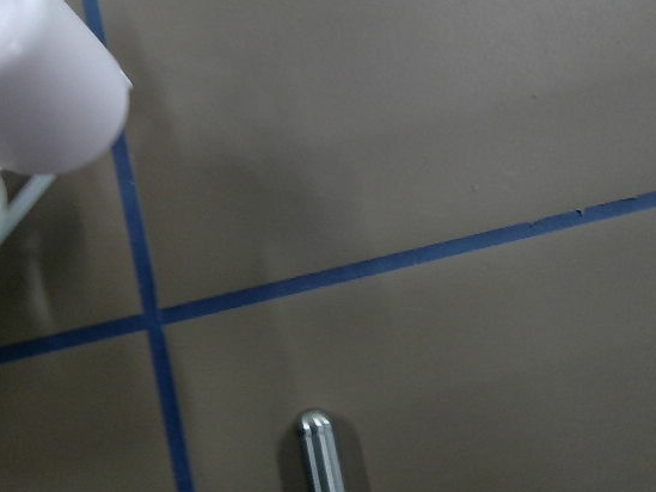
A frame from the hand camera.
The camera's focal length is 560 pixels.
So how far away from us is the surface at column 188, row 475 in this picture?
About 312 millimeters
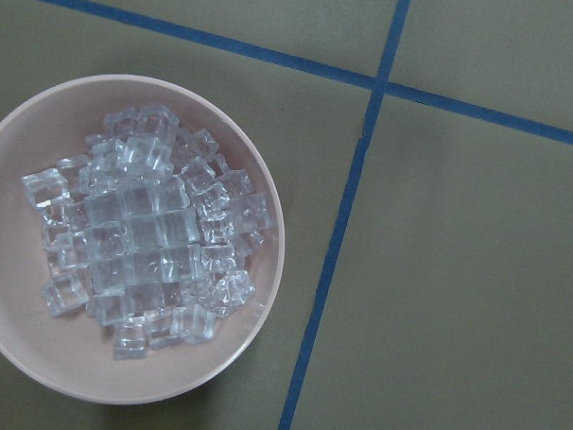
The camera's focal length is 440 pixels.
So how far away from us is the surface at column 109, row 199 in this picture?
About 296 millimeters
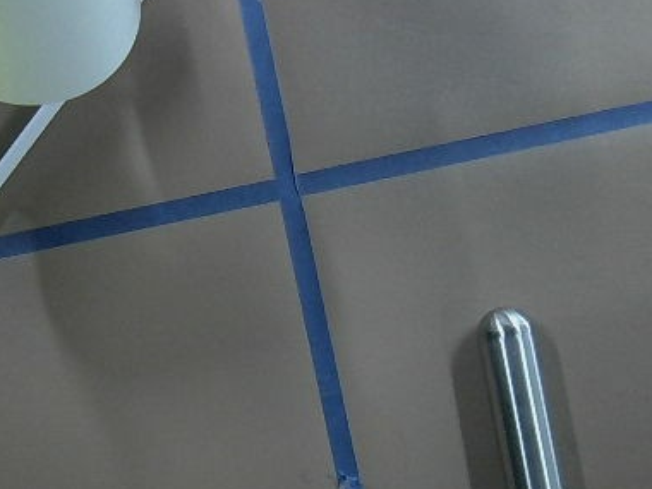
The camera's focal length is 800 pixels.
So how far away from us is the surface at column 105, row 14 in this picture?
About 251 millimeters
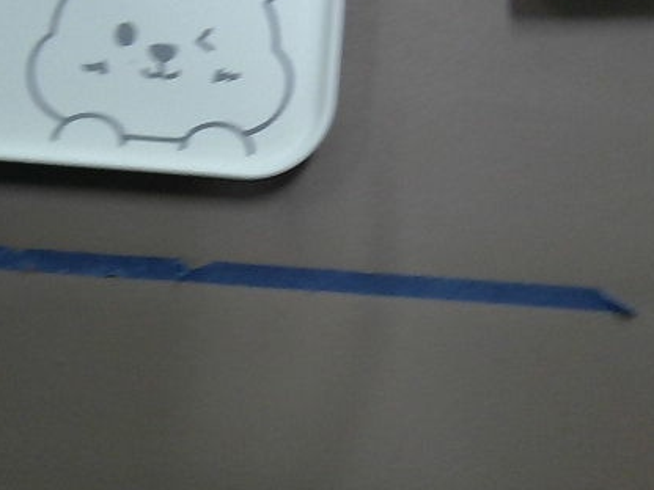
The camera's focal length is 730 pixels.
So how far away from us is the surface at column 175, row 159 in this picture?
About 305 millimeters
